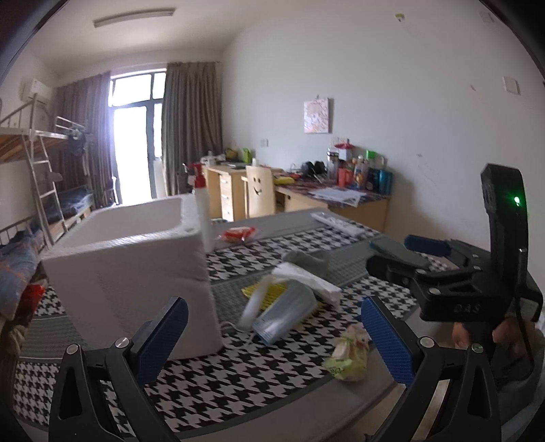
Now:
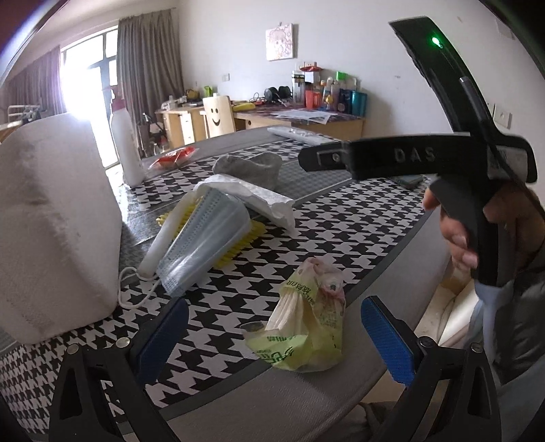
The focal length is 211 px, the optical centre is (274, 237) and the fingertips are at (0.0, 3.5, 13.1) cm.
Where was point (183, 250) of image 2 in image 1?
[274, 316]
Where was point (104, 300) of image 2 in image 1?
[216, 342]
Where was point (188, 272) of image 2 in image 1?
[280, 330]
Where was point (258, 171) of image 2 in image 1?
[315, 263]
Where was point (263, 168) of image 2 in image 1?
[319, 262]
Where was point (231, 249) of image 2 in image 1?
[302, 317]
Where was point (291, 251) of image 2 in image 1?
[337, 320]
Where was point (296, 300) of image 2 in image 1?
[347, 345]
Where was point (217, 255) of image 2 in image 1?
[296, 321]
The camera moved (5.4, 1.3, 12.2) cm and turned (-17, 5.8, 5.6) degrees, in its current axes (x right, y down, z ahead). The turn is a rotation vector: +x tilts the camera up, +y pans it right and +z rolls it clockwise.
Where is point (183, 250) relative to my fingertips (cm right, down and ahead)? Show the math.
In image 1: (274, 316)
Lens distortion: too large to triangulate
Depth by eye ≈ 16.2 cm
Right of the camera ≈ -7.5 cm
Down from the camera ≈ 1.1 cm
Offset = (right, down, depth) − fingertips = (-7.5, 1.1, 16.2) − (0.0, 3.5, 13.1) = (-7.5, -2.4, 3.1) cm
If I closed now, would that point be between the fingertips? no
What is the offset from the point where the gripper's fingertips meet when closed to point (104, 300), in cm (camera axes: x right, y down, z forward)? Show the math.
In image 1: (216, 342)
Lens distortion: too large to triangulate
Depth by eye ≈ 11.9 cm
Right of the camera ≈ -13.3 cm
Down from the camera ≈ 4.9 cm
Offset = (right, down, depth) − fingertips = (-13.3, 4.9, 11.9) − (0.0, 3.5, 13.1) = (-13.3, 1.4, -1.2) cm
If I closed now, would that point be between the fingertips? no
